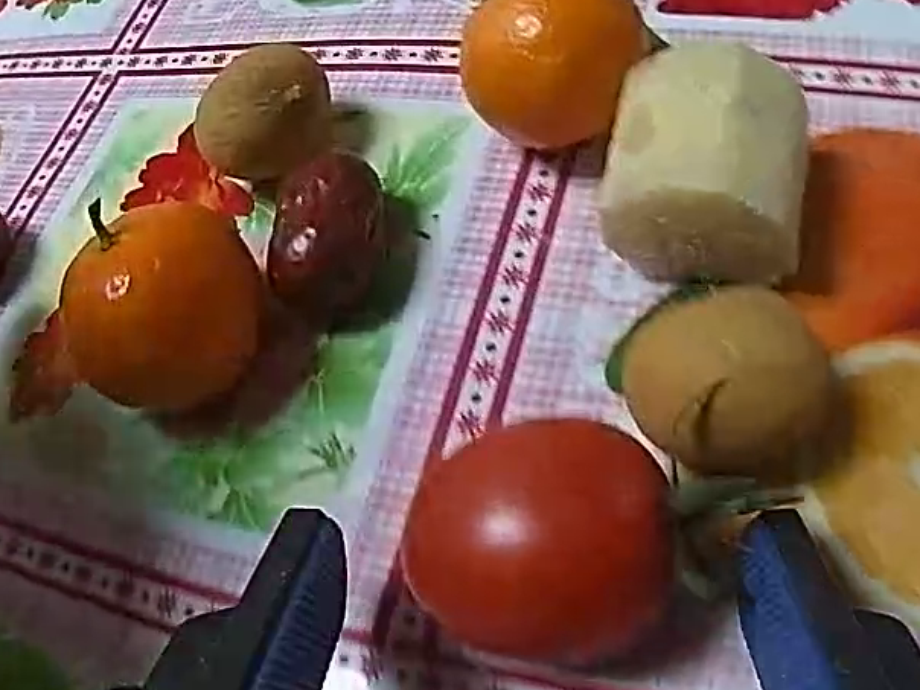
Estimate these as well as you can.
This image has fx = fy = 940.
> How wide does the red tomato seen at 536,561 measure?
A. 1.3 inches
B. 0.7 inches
A. 1.3 inches
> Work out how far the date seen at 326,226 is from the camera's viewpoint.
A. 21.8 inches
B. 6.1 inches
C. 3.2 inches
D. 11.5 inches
B. 6.1 inches
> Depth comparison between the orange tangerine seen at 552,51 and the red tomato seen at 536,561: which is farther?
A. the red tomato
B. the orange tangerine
B. the orange tangerine
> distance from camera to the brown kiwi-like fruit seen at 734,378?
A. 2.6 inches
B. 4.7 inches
B. 4.7 inches
